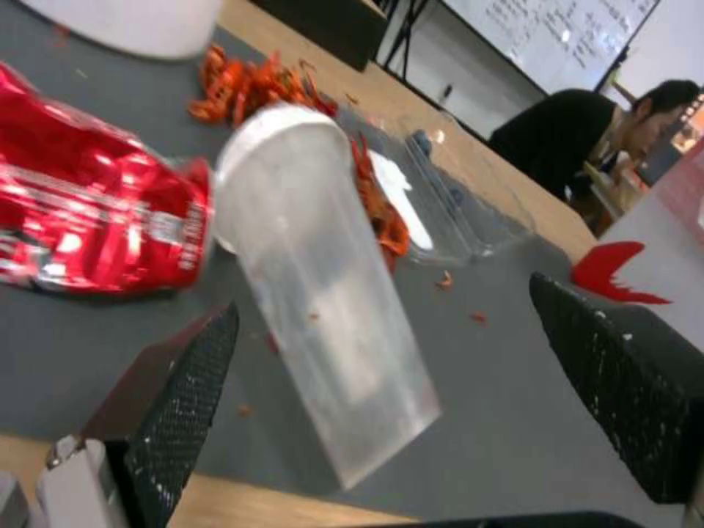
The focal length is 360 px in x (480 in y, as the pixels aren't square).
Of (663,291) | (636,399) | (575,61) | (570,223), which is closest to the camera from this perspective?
(636,399)

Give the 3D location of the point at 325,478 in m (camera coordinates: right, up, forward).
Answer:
(-0.012, -0.079, 0.177)

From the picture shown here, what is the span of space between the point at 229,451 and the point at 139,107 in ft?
0.69

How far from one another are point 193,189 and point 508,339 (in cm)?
30.9

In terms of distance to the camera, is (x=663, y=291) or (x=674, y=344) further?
(x=663, y=291)

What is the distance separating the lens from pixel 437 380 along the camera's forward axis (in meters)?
0.27

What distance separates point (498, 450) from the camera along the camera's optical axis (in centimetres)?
25.6

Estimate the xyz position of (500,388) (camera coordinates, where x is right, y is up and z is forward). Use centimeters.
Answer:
(12.7, -7.7, 30.2)

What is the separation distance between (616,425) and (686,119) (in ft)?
5.42

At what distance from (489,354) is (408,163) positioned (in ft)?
0.71

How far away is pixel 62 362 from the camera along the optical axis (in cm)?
14.7

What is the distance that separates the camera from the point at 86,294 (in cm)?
16.6

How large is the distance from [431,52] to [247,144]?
8.929 ft

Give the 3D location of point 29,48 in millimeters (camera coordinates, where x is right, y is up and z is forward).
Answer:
(-218, 112, 240)

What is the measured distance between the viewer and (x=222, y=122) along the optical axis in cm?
30.1

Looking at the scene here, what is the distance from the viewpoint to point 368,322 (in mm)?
162

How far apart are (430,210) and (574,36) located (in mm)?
2666

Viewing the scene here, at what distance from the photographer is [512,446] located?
0.27 meters

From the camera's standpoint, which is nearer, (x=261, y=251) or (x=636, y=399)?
(x=636, y=399)

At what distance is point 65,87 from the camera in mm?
236

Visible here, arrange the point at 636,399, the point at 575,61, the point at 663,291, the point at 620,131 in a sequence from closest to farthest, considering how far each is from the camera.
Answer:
the point at 636,399, the point at 663,291, the point at 620,131, the point at 575,61

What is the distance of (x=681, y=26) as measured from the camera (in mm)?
2447

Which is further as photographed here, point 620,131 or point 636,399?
point 620,131
